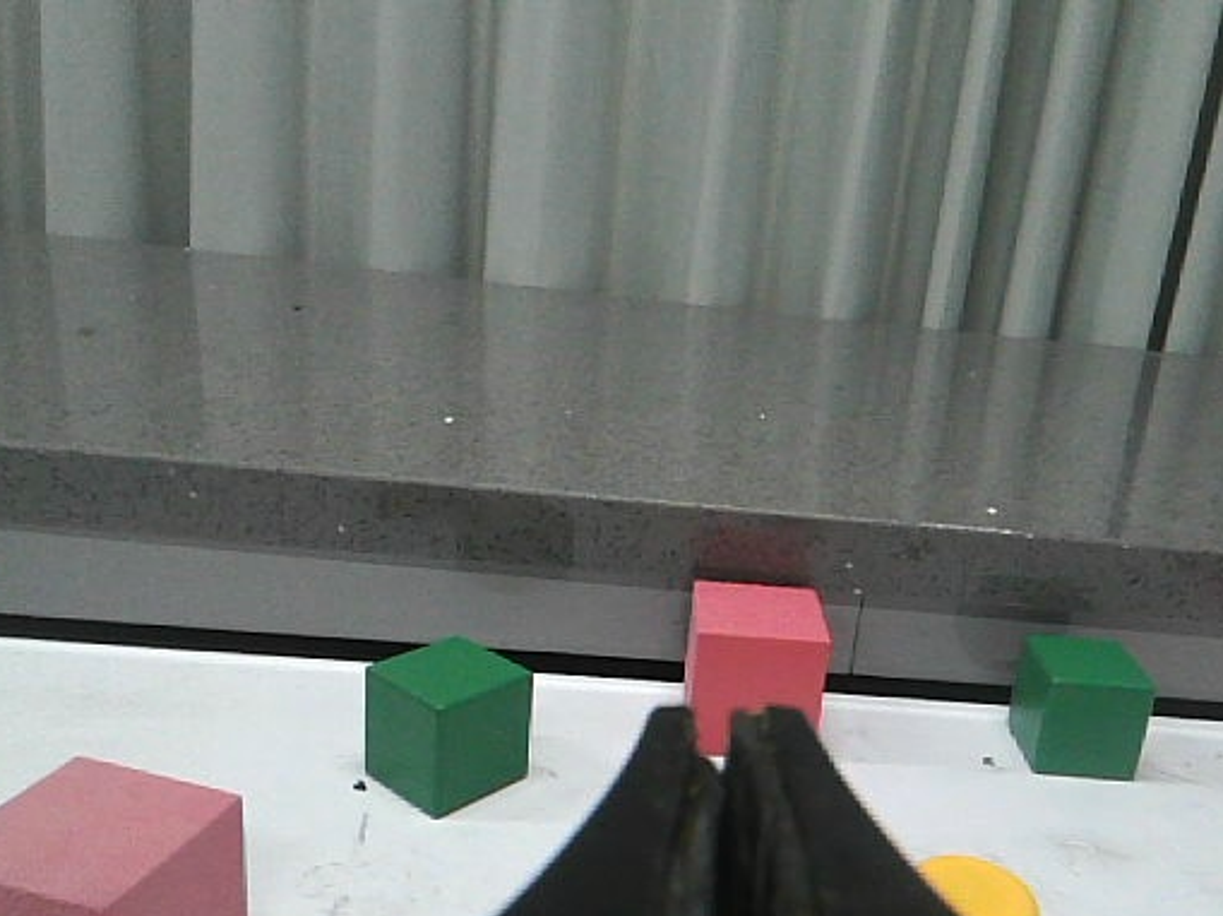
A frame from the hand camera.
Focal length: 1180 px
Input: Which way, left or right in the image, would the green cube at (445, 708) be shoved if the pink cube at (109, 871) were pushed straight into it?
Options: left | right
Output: right
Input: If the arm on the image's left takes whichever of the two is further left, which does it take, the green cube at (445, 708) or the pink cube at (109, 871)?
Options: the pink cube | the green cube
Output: the pink cube
